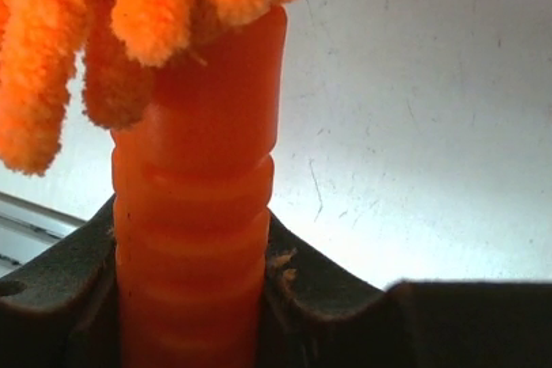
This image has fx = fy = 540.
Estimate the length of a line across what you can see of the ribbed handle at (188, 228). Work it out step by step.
Actual size: about 2.4 cm
Opposite edges: (115, 222), (267, 235)
Size in pixels = sqrt((267 - 115)^2 + (235 - 222)^2) = 153 px
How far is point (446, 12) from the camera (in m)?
0.279
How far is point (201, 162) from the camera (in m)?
0.075
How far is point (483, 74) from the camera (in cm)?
27.5
